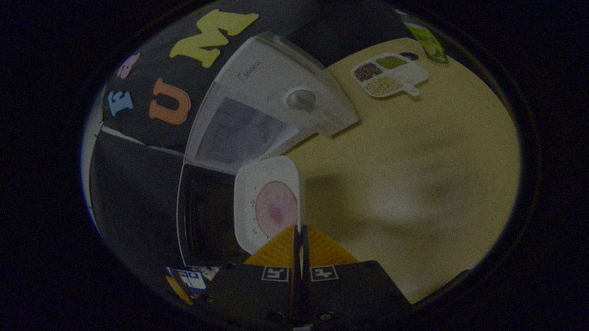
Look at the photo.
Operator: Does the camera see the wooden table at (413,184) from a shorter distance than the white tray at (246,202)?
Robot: yes
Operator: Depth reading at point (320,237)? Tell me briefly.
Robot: Point (320,237) appears at a camera distance of 11.4 cm.
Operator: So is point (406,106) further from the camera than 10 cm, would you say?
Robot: yes
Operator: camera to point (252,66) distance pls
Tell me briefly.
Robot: The z-distance from the camera to point (252,66) is 12.2 cm.
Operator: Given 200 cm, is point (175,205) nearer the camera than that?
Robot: yes
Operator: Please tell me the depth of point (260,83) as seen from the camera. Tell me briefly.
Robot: The image puts point (260,83) at a depth of 14.9 cm.
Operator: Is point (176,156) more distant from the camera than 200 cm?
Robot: no
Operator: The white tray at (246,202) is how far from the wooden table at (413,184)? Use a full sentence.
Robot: Taking depth into account, the wooden table at (413,184) and the white tray at (246,202) are 27.5 cm apart.
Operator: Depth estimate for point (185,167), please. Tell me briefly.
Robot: Along the camera's viewing axis, point (185,167) is 34.6 cm out.
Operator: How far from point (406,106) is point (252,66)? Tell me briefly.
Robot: The 3D distance between point (252,66) and point (406,106) comes to 25.4 cm.
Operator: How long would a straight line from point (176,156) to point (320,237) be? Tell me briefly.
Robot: The straight-line distance between point (176,156) and point (320,237) is 107.3 cm.
